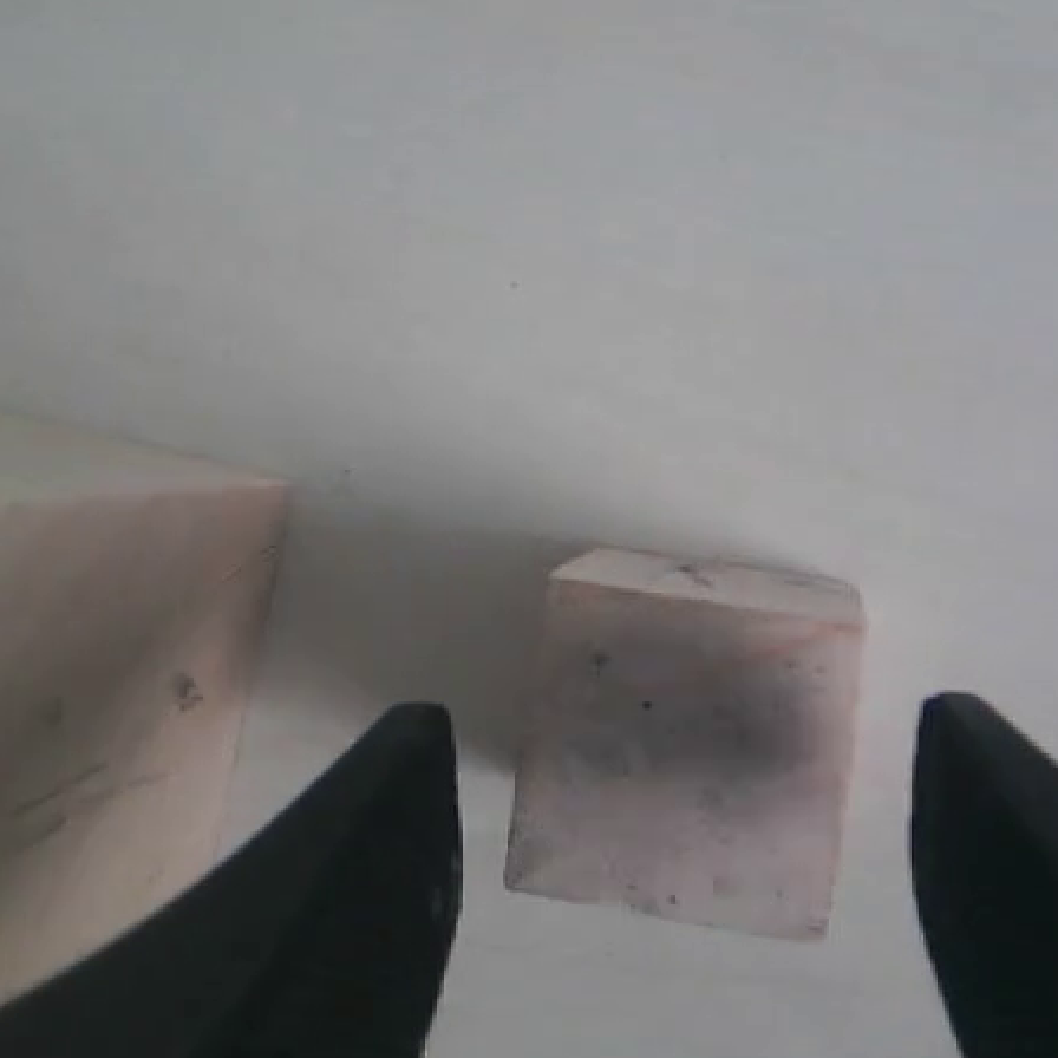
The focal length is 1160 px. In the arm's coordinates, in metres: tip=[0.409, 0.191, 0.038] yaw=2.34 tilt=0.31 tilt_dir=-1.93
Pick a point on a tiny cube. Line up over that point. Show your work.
Tiny cube: at (681, 756)
Going straight down, the gripper lands at: (706, 727)
Offset right in the image ≈ -0.003 m
Offset up in the image ≈ -0.004 m
Image right, in the arm's axes = (cos(yaw), sin(yaw)) = (cos(2.34), sin(2.34)) = (-0.696, 0.718)
Image up, in the arm's axes = (-sin(yaw), cos(yaw)) = (-0.718, -0.696)
Move = offset right * image right + offset up * image up = -0.003 * (-0.696, 0.718) + (-0.004) * (-0.718, -0.696) = (0.005, 0.001) m
Target = tip + move = (0.409, 0.191) + (0.005, 0.001) = (0.414, 0.192) m
Distance to move = sqrt(0.005^2 + 0.001^2) = 0.005 m
Lined up before moving (within 0.02 m)? 0.005 < 0.02, so yes
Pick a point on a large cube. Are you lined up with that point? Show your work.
Large cube: at (62, 697)
Going straight down, the gripper lands at: (706, 727)
Offset right in the image ≈ -0.081 m
Offset up in the image ≈ 0.000 m
Image right, in the arm's axes = (cos(yaw), sin(yaw)) = (cos(2.34), sin(2.34)) = (-0.696, 0.718)
Image up, in the arm's axes = (-sin(yaw), cos(yaw)) = (-0.718, -0.696)
Move = offset right * image right + offset up * image up = -0.081 * (-0.696, 0.718) + 0.000 * (-0.718, -0.696) = (0.056, -0.058) m
Target = tip + move = (0.409, 0.191) + (0.056, -0.058) = (0.465, 0.133) m
Distance to move = sqrt(0.056^2 + (-0.058)^2) = 0.081 m
Lined up (within 0.02 m)? 0.081 >= 0.02, so no
